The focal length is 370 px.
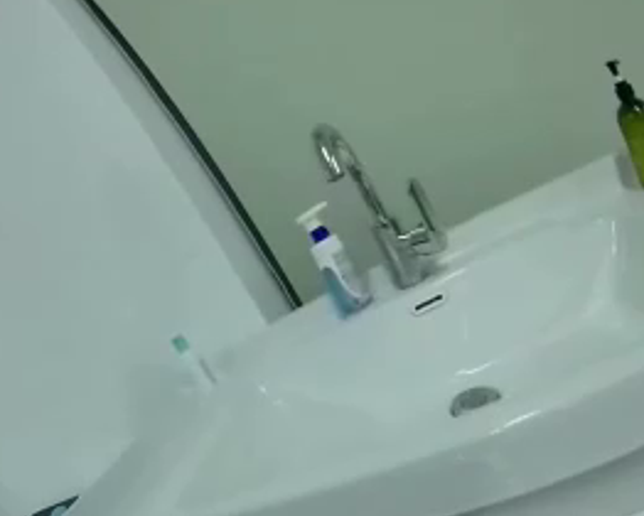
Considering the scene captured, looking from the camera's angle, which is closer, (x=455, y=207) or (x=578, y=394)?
(x=578, y=394)

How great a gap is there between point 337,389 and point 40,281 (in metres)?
0.72

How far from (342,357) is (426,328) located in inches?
5.07

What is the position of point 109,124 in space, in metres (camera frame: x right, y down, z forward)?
(-0.397, -0.292, 0.691)

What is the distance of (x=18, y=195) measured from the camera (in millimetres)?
713

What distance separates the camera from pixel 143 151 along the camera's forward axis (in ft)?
2.27

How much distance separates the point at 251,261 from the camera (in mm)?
808

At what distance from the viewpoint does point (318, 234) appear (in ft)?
1.94

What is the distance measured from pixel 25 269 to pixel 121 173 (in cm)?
34.8

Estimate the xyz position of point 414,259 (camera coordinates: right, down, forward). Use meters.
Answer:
(0.142, -0.001, 0.601)

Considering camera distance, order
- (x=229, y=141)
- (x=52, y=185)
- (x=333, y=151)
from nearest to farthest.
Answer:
(x=333, y=151) < (x=52, y=185) < (x=229, y=141)

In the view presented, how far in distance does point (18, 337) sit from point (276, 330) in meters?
0.70

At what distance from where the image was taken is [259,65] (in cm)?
85.5

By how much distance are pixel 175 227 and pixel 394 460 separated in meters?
0.63

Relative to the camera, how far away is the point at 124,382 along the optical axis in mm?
736

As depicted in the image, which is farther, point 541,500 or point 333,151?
point 333,151

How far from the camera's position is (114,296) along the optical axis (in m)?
0.72

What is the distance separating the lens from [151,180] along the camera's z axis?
69.5 centimetres

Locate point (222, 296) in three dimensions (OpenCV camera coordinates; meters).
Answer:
(-0.190, 0.067, 0.705)

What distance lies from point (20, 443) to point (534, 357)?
131.0 centimetres

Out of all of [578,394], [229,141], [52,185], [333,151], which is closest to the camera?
[578,394]

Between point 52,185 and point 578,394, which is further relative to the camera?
point 52,185

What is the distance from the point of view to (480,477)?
0.17 metres
